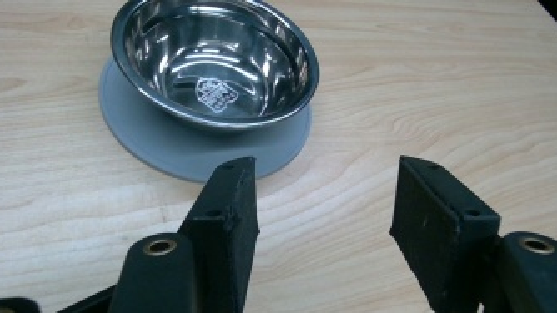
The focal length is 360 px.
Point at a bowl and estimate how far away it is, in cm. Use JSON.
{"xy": [215, 59], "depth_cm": 29.0}
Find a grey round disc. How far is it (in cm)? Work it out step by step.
Position in the image: (180, 150)
Edge pixels: (102, 109), (295, 154)
Apparent span = sqrt((295 - 102)**2 + (154 - 109)**2) = 198 px
True span ~ 13.8 cm
Distance from the camera = focal length * true span / apparent span = 360 * 13.8 / 198 = 25.1 cm
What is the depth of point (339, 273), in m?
0.25
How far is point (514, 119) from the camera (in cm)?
40.4
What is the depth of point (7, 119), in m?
0.23
